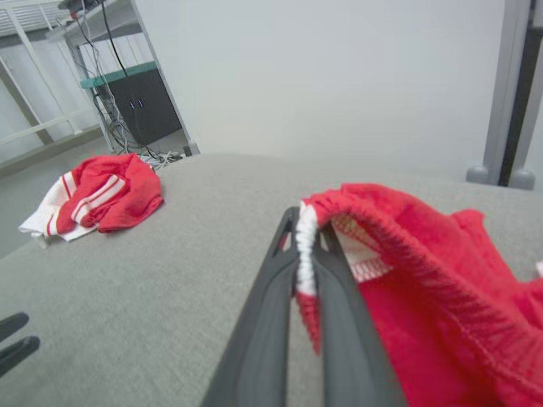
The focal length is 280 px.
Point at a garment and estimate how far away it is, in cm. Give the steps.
Pixel: (105, 195)
Opposite edges: (37, 209), (159, 181)
Size in the image = sqrt((159 - 37)**2 + (209 - 181)**2) = 125 px
True size ~ 17.7 cm
Distance from the camera = focal length * true size / size in the image = 280 * 17.7 / 125 = 39.6 cm
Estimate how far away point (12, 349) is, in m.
0.150
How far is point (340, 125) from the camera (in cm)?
68.7
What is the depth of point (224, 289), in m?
0.234
